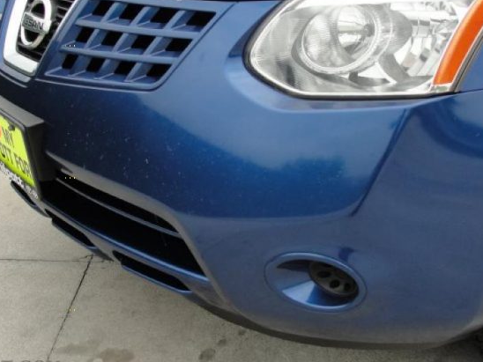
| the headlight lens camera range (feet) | 5.9 |
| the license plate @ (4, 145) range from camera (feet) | 7.2 |
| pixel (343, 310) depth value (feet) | 6.1 |
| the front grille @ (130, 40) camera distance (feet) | 6.4 |
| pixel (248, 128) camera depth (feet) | 5.8 |
